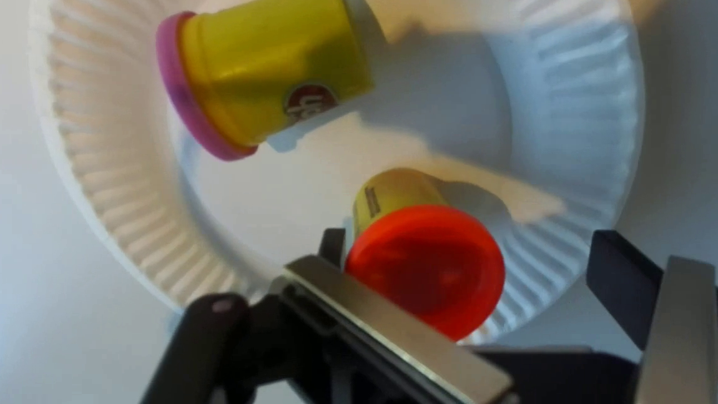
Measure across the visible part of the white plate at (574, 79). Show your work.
True size ≈ 22.1 cm
Edge pixels: (50, 148), (637, 148)
Size in the image = 637 - 50 = 587 px
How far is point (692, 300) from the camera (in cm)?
10.3
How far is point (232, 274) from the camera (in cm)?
21.5
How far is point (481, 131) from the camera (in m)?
0.17
